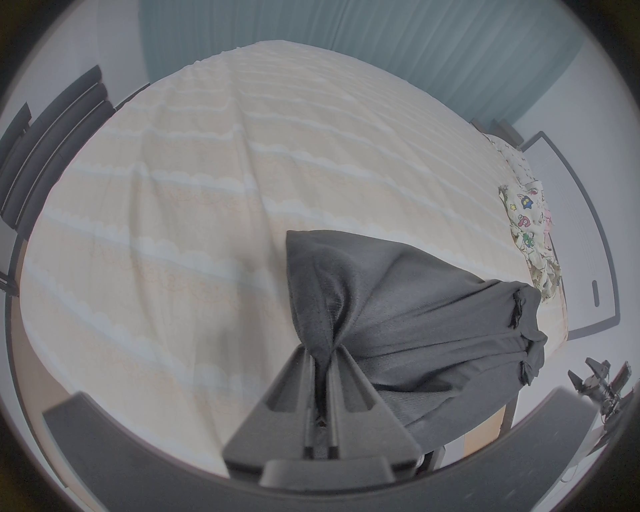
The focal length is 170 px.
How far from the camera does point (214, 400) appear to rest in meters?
0.09

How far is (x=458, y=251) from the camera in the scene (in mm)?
198

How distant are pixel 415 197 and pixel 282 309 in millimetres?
214

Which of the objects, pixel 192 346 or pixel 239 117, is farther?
pixel 239 117

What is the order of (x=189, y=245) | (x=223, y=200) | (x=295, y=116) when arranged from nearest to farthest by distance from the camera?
(x=189, y=245) < (x=223, y=200) < (x=295, y=116)

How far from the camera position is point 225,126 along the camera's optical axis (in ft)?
0.55

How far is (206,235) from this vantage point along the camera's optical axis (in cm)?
12.3

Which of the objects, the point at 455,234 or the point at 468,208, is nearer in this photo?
the point at 455,234

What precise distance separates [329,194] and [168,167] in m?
0.17

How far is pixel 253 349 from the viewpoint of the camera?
106 millimetres

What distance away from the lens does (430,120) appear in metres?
0.40

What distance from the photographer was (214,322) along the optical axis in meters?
0.10

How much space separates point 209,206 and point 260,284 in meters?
0.08

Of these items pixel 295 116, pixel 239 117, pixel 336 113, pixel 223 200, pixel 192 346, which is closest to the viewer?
pixel 192 346

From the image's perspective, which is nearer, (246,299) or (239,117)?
(246,299)

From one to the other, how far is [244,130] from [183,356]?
0.775ft

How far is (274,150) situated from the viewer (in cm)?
17.3

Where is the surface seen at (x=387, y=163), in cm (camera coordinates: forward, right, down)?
(21.7, 9.8, -13.0)

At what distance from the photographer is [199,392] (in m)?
0.09

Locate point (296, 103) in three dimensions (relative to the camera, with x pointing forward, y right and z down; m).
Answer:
(0.224, -0.035, -0.247)

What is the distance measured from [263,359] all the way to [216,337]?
3.6cm

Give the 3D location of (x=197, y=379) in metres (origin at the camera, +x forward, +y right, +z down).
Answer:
(0.087, -0.083, 0.085)

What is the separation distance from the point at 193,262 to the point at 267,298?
6.3cm
